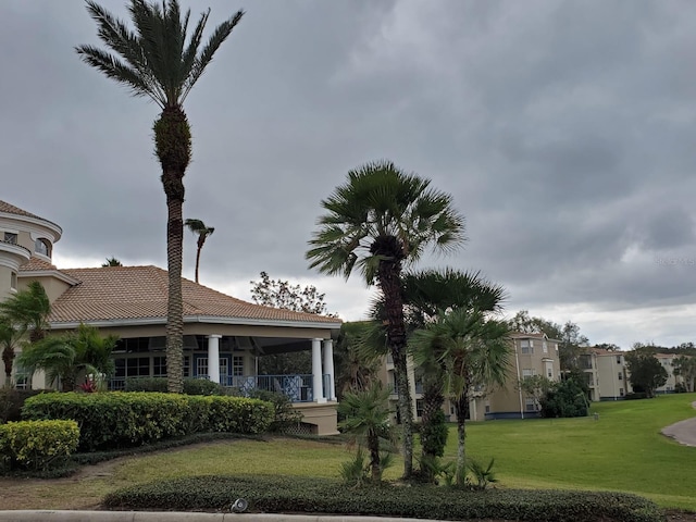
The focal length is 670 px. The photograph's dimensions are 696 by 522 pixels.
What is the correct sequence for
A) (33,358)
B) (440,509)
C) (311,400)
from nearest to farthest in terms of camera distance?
1. (440,509)
2. (33,358)
3. (311,400)

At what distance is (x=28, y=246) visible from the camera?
89.7 ft

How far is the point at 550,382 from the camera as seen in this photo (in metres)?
62.6

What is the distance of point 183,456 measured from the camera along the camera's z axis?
14.6 meters

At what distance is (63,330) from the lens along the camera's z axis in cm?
2278

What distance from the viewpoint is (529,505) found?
26.1 feet

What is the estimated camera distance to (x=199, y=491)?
30.1 feet

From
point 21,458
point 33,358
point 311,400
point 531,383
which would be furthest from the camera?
point 531,383

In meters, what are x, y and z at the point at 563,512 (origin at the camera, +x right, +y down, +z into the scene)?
(2.51, 2.92, 7.80)

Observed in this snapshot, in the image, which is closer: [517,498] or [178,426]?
[517,498]

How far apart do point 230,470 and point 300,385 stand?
39.6 ft

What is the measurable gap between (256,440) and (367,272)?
8184 millimetres

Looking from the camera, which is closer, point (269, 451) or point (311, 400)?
point (269, 451)

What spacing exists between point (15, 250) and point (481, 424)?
134ft

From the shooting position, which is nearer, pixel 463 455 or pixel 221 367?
pixel 463 455

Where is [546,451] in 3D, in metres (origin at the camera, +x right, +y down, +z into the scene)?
(7.97, 7.66, 26.95)

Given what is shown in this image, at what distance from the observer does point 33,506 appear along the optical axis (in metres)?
9.55

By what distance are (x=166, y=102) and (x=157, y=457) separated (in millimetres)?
10278

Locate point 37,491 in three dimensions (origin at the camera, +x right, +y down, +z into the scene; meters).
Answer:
(-5.08, 3.76, 10.98)

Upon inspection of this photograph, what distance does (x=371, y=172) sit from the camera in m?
11.9

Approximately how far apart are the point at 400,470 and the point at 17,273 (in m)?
17.0

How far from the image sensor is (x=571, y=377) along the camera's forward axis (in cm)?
6625

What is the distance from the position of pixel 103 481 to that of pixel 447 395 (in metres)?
6.42
